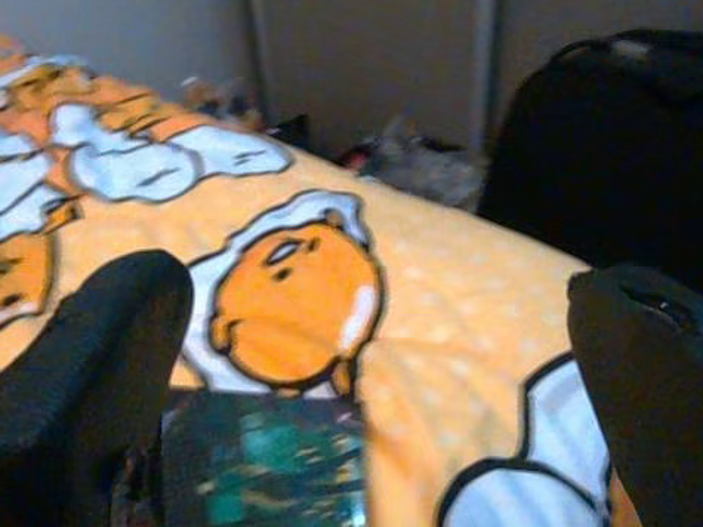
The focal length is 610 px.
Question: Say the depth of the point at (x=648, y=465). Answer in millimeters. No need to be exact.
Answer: 80 mm

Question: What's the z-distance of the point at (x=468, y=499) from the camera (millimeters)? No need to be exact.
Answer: 277 mm

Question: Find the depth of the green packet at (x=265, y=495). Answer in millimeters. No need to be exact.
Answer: 271 mm

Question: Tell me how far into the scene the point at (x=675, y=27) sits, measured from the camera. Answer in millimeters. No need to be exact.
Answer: 884 mm

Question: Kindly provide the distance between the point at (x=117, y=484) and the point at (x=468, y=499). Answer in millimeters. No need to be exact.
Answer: 234 mm

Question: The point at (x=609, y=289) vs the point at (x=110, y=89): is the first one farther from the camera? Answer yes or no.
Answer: no

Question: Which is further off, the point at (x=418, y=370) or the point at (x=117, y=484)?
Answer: the point at (x=418, y=370)

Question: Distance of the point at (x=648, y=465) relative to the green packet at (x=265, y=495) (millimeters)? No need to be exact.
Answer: 220 mm

